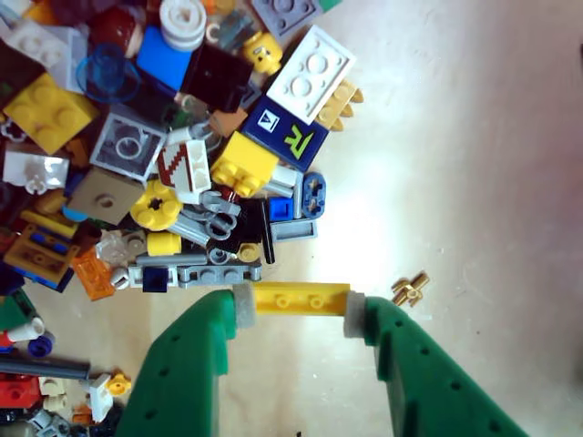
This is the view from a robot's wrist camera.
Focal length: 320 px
Input: camera to the spot at (347, 25) distance pls
Options: 4.5 cm | 9.3 cm
Output: 9.3 cm
Input: How far off is the grey technic beam @ (196, 271) from whoever took this picture?
Options: 11.8 cm | 1.1 cm | 2.5 cm | 5.4 cm
Output: 11.8 cm
Input: What distance separates the spot at (443, 151) from the yellow Lego plate @ (293, 297)?
Options: 15.6 cm | 10.5 cm | 7.0 cm | 23.3 cm
Output: 7.0 cm
Input: How far is the spot at (144, 86) away from the spot at (91, 396)?
Options: 24.4 cm | 3.1 cm | 6.2 cm | 12.3 cm
Output: 12.3 cm
Input: If I'm looking through this camera, how far away is the yellow Lego plate @ (293, 297)?
Options: 9.6 cm | 6.4 cm
Output: 9.6 cm
